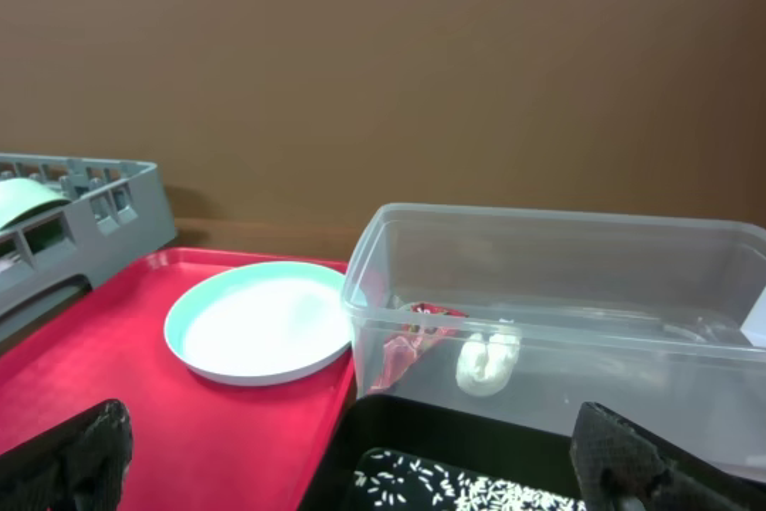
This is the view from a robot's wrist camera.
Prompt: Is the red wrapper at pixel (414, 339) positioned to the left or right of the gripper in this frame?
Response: Right

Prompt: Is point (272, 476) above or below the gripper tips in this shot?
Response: Below

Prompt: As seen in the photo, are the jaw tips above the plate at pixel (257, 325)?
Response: No

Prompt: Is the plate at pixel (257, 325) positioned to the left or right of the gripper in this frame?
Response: Left

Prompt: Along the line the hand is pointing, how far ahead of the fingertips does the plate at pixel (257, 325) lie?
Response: About 0.299 metres

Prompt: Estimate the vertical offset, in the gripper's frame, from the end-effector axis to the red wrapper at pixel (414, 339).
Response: Down by 0.094 metres

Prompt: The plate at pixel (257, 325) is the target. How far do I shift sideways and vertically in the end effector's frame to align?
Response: Left by 0.092 metres, then down by 0.173 metres

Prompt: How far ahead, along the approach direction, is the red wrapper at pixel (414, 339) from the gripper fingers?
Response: About 0.163 metres

